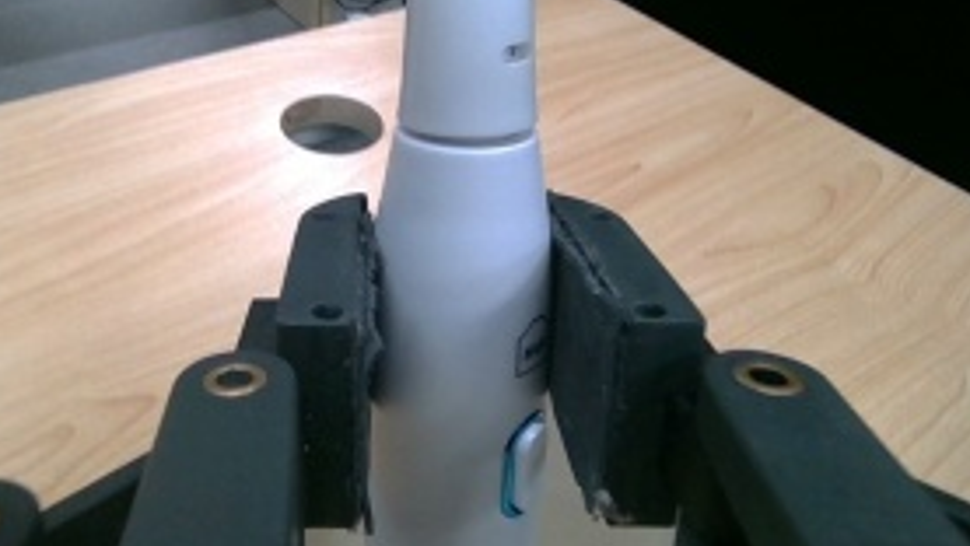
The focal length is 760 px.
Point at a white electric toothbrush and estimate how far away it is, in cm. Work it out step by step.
Location: (460, 218)
Edges: (380, 215), (548, 219)
Apparent size = √((548 − 380)² + (219 − 215)²) = 168 px
Real size ≈ 2.1 cm
Depth = focal length × real size ÷ apparent size = 760 × 2.1 ÷ 168 = 9.5 cm
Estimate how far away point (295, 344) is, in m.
0.075
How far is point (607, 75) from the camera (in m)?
0.424
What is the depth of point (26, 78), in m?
1.450
